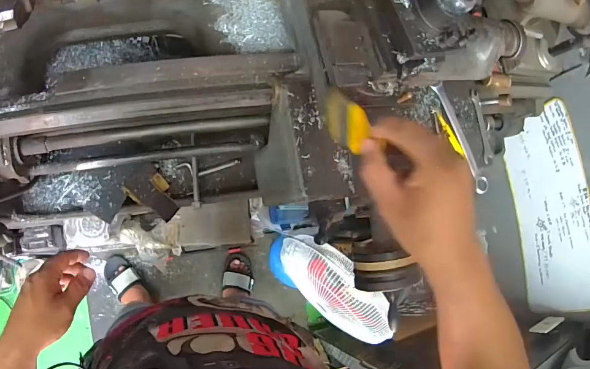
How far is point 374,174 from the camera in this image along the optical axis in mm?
310

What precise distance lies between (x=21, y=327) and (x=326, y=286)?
2.591 feet

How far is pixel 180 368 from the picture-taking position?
29.1cm

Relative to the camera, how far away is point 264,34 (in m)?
0.603

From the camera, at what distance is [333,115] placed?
0.430 m

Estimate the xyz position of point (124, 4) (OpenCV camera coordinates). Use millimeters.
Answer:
(-297, -330, 578)

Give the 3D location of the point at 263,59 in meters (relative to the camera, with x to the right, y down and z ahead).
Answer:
(-0.042, -0.186, 0.543)

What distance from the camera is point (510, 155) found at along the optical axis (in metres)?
1.083

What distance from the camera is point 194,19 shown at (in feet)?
2.146

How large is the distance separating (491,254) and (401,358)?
1.736ft

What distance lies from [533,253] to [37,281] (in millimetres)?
1261

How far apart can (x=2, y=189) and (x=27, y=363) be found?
388 millimetres

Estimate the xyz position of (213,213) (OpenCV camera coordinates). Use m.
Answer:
(-0.224, 0.083, 1.032)

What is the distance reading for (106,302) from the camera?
1199 mm

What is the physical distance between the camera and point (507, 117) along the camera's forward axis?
89.5cm

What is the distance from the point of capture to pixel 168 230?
1101 millimetres
